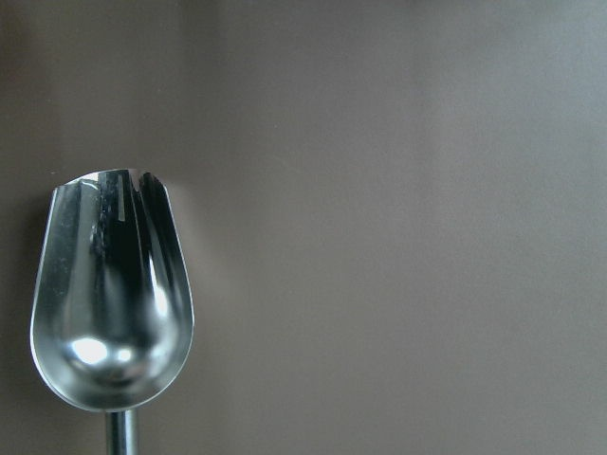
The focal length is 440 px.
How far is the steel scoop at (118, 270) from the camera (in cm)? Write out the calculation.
True size ≈ 14.5 cm
Endpoints: (101, 411), (131, 170)
Size in the image = √((131 - 101)² + (411 - 170)²) = 243 px
Depth = focal length · true size / size in the image = 440 · 14.5 / 243 = 26.3 cm
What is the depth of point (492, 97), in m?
0.294
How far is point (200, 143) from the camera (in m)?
0.288
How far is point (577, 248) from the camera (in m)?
0.308
